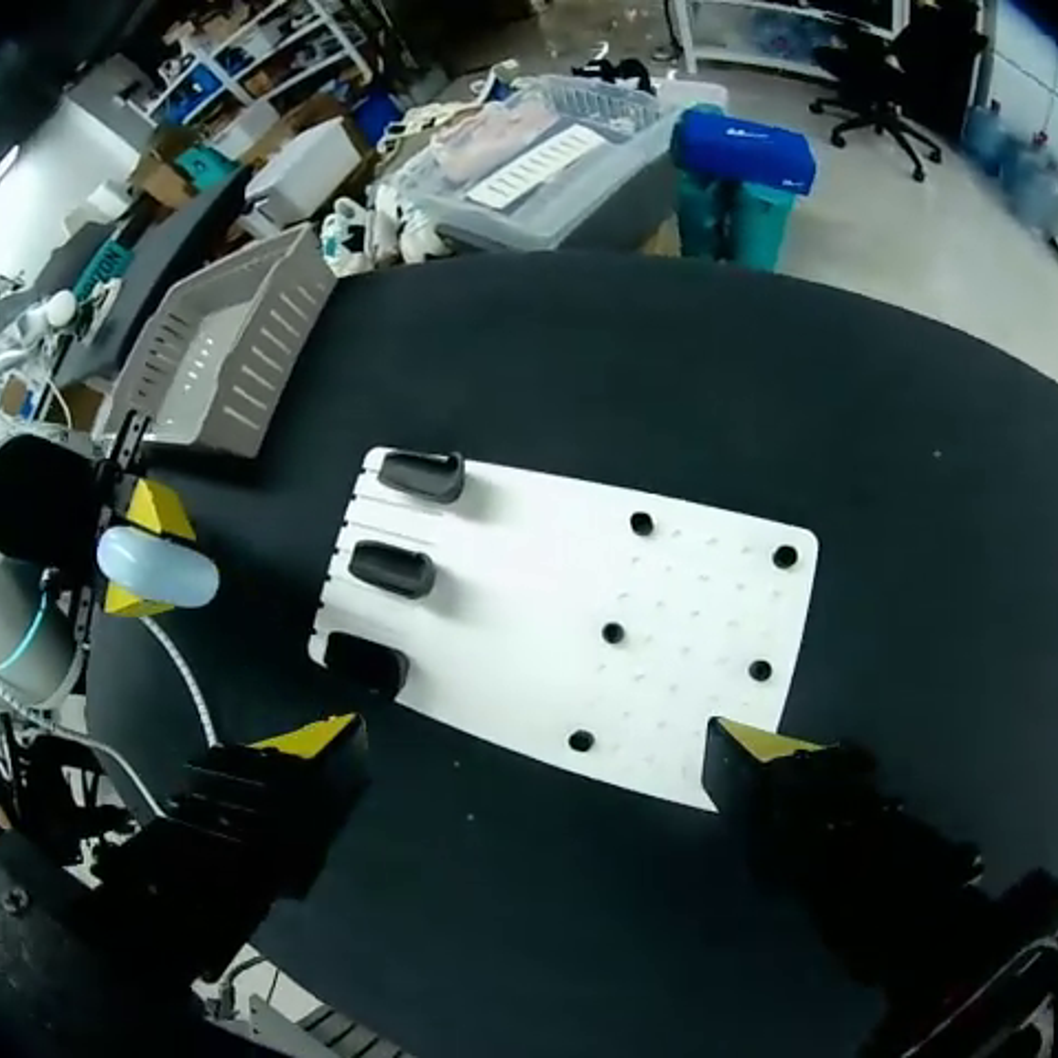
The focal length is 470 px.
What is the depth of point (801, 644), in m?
0.219
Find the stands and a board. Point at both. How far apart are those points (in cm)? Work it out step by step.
Stands: at (391, 569), depth ≈ 25.4 cm
Board: at (486, 563), depth ≈ 27.2 cm
Difference in the image plane ≈ 5.3 cm
Depth difference = 27.2 - 25.4 = 1.8 cm
Distance = sqrt(difference in the image plane^2 + depth difference^2) = sqrt(5.3^2 + 1.8^2) = 5.6 cm
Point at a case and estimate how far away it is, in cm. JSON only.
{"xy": [159, 565], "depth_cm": 12.4}
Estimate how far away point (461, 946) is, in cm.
23.2
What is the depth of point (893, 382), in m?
0.227
